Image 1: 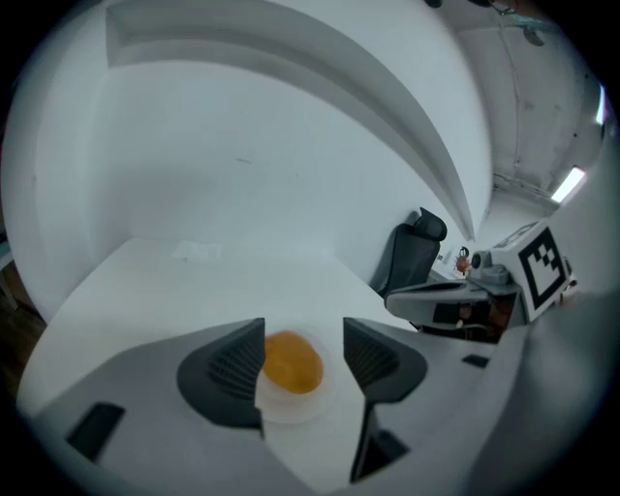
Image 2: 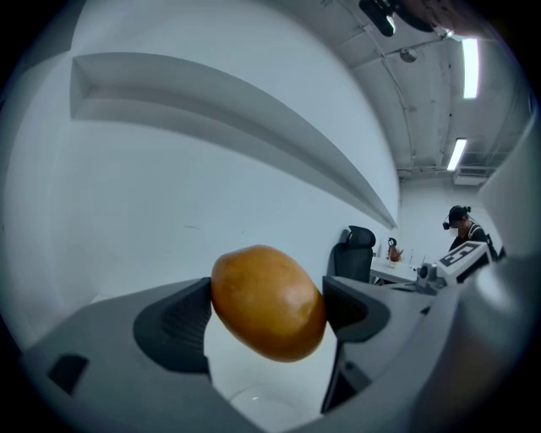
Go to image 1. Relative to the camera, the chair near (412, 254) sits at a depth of 0.858 m.
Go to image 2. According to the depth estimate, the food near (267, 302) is 0.056 m from the camera.
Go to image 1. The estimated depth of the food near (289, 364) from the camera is 0.144 m.
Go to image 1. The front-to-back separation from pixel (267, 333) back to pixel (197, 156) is 0.080 m.
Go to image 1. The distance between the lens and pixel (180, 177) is 0.313 m.
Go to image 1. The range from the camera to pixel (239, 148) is 0.352 m.
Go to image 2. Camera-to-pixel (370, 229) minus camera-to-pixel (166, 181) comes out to 1.081 m.
